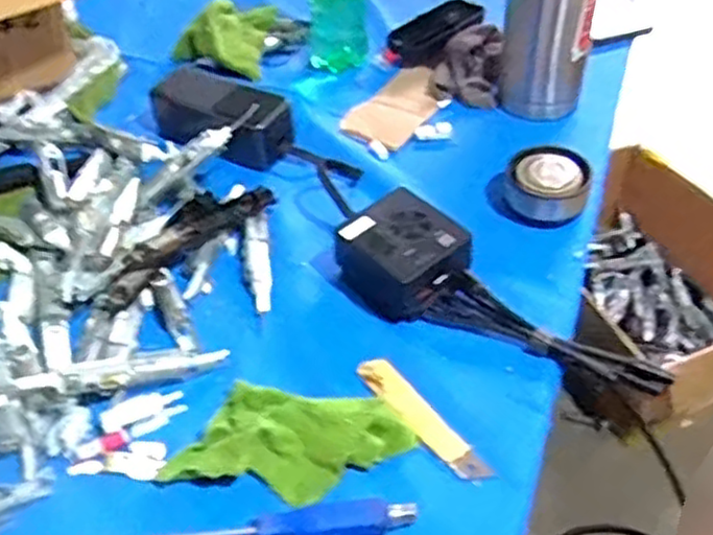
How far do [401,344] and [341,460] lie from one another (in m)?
0.101

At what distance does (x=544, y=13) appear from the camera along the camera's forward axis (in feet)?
2.089

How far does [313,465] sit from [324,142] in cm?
32.0

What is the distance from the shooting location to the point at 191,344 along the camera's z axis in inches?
21.06

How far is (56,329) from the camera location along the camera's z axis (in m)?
0.525

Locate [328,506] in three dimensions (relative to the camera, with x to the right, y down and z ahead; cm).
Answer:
(-1.7, 14.0, 44.2)

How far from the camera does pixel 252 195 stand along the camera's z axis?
60.6 cm

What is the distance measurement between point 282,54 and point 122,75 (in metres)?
0.166

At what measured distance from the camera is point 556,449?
3.707ft

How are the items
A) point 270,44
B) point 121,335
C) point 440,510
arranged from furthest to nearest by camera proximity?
1. point 270,44
2. point 121,335
3. point 440,510

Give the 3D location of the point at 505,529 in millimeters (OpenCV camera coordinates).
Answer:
(85, 149, 427)

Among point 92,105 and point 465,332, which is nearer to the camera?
point 465,332

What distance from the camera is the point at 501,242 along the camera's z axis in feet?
1.985

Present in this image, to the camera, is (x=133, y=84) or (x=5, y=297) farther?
(x=133, y=84)

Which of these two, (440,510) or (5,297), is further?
(5,297)

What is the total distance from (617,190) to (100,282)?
104.4cm

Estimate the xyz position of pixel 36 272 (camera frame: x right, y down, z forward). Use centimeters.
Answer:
(-24.1, 0.4, 56.2)

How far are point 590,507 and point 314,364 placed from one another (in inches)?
30.18

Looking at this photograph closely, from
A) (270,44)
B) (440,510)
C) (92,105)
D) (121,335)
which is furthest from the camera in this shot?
(270,44)

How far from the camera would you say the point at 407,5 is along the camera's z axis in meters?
0.874

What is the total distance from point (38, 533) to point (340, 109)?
1.541 feet

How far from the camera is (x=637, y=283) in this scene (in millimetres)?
1304

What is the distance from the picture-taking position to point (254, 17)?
0.793 metres
